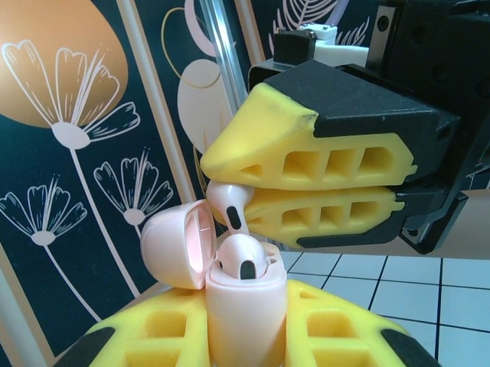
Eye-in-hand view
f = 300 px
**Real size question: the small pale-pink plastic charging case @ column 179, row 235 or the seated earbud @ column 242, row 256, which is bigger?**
The small pale-pink plastic charging case

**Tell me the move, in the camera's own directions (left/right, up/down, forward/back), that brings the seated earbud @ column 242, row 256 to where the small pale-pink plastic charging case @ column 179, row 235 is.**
15 mm to the left; 5 mm up; 1 mm forward

